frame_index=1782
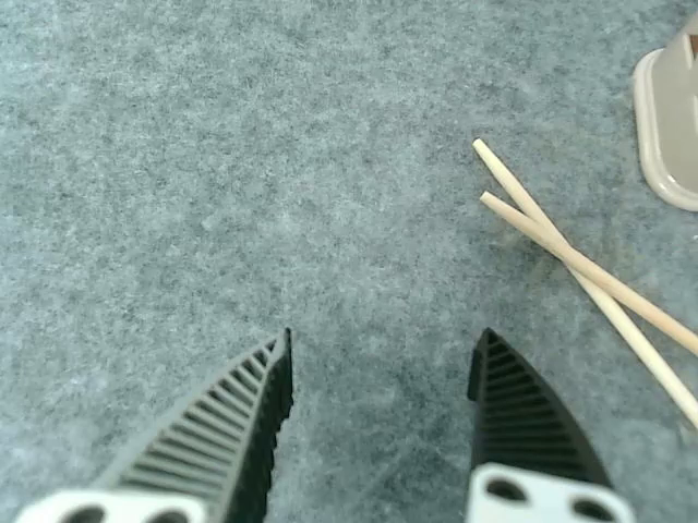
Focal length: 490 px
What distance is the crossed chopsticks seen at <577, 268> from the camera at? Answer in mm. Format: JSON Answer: {"answer_mm": 154}
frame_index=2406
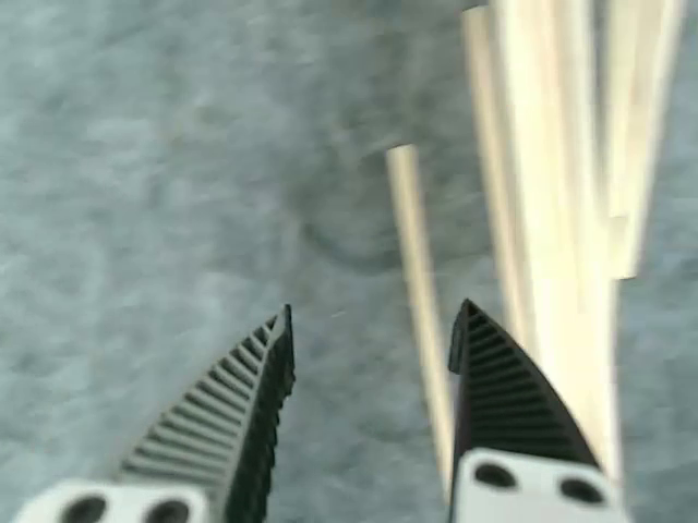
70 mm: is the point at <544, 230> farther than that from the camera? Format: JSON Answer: {"answer": true}
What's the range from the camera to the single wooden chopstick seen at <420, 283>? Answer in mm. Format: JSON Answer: {"answer_mm": 161}
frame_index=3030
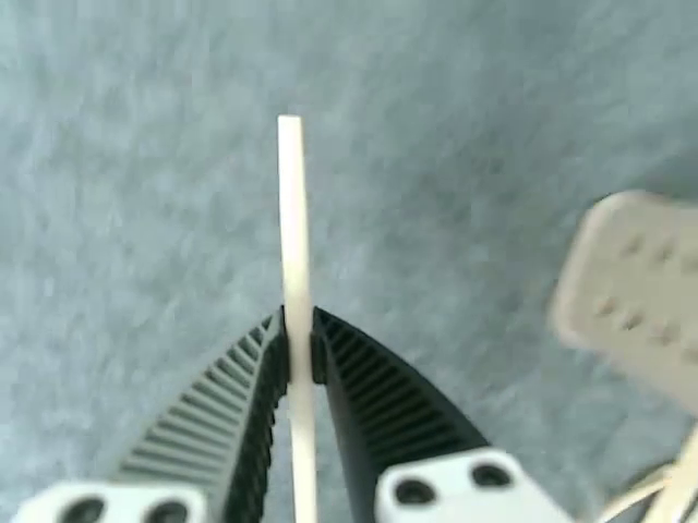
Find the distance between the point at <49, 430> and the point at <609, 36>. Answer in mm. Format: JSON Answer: {"answer_mm": 286}
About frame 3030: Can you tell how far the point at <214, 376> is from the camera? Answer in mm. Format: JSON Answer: {"answer_mm": 105}
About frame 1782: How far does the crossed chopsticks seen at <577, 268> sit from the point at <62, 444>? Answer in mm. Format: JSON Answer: {"answer_mm": 164}
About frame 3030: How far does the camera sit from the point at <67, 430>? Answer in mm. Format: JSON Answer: {"answer_mm": 216}
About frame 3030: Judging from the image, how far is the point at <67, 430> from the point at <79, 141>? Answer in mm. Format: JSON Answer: {"answer_mm": 125}
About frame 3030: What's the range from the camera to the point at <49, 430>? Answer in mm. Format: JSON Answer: {"answer_mm": 216}
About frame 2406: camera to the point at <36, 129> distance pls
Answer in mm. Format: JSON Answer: {"answer_mm": 147}
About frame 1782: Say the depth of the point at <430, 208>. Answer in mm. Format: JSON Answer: {"answer_mm": 163}
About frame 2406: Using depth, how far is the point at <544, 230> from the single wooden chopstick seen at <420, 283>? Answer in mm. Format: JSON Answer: {"answer_mm": 44}
